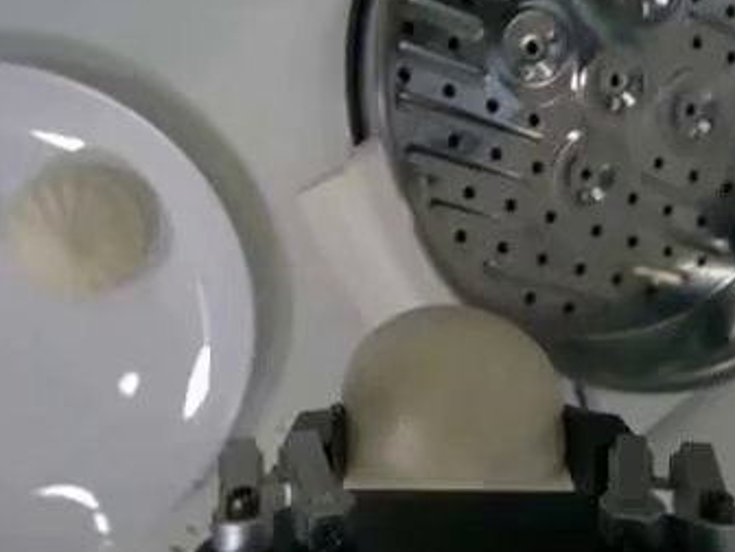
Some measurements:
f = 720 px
Operator: Is the camera closer to the surface at (368, 97) than to the surface at (281, 99)?
(A) No
(B) Yes
Robot: B
Operator: Report the depth value at the bun at pixel (451, 395).
(A) 18.1 centimetres
(B) 83.2 centimetres
(C) 38.8 centimetres
(D) 8.5 centimetres
Robot: A
Operator: farther from camera: the perforated floor at pixel (655, 90) or the surface at (598, 472)?
(A) the perforated floor at pixel (655, 90)
(B) the surface at (598, 472)
Robot: A
